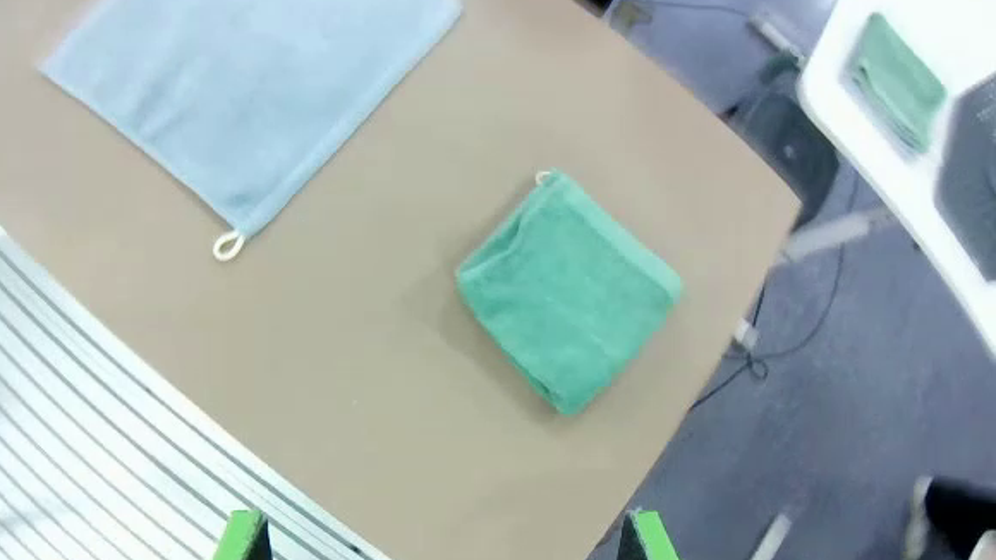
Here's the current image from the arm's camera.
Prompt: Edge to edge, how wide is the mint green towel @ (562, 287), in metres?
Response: About 0.175 m

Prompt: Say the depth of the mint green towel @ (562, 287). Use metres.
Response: About 0.573 m

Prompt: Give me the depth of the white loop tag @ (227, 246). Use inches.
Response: About 21.9 in

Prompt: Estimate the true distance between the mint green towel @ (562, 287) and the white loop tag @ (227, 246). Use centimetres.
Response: About 31.7 cm

